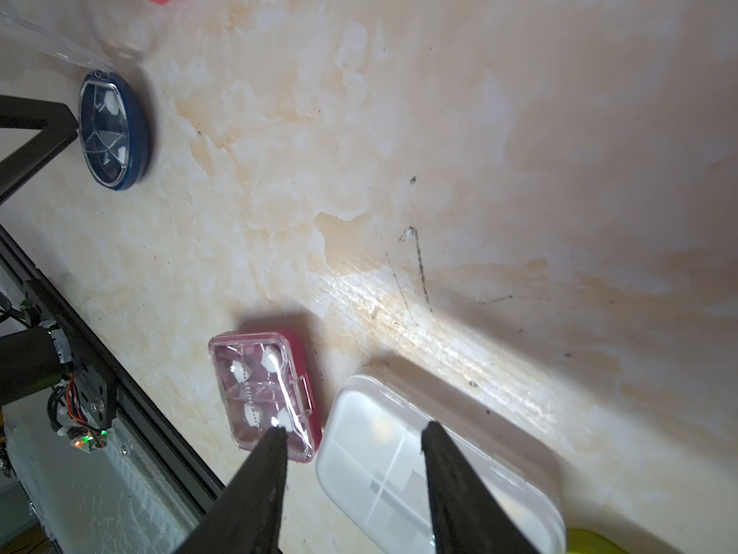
When the surface at 622,317 and the surface at 401,412 are compared by distance to the camera, the closer is the surface at 622,317.
From the look of it, the shut maroon pillbox at 257,388 is 17.3 cm from the camera.
Out of the surface at 206,227 and the surface at 607,68, the one further from the camera is the surface at 206,227.
A straight line from the shut maroon pillbox at 257,388 to the surface at 378,225 would be 10.9 cm long.
